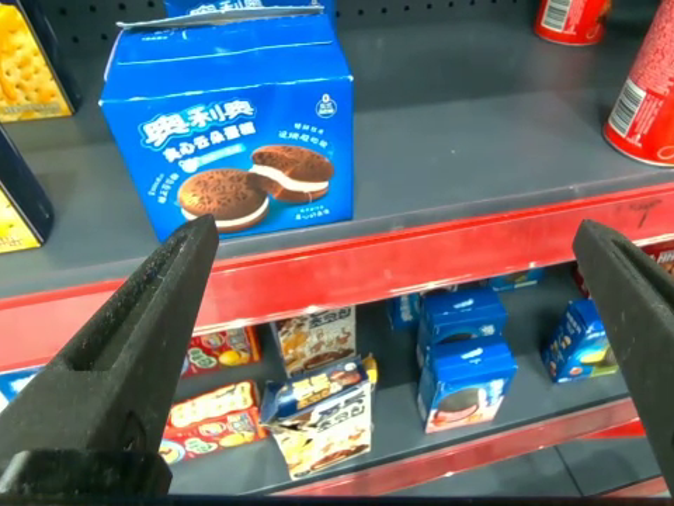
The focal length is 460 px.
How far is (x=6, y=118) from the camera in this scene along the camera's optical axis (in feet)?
1.16

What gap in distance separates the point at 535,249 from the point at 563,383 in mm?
433

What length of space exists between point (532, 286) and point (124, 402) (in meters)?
0.75

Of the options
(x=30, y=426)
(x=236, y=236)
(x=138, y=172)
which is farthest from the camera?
(x=236, y=236)

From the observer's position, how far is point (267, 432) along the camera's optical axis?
0.58 meters

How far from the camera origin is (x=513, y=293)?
0.73 meters

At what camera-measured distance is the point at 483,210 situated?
284 mm

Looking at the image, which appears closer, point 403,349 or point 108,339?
point 108,339

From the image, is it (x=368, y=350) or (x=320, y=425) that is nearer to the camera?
(x=320, y=425)

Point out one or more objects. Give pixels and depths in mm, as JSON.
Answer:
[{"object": "blue cookie box", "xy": [232, 127], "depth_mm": 217}]

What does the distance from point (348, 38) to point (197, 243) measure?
40.0cm

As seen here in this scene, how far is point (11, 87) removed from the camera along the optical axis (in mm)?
341

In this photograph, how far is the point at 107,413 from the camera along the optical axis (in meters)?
0.07

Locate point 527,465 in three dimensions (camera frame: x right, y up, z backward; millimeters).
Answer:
(338, -377, -788)

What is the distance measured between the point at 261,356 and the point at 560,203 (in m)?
0.49

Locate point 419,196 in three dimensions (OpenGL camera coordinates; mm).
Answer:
(52, 36, -289)

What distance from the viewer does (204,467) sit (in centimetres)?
57.0

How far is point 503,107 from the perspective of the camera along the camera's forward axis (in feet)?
1.18
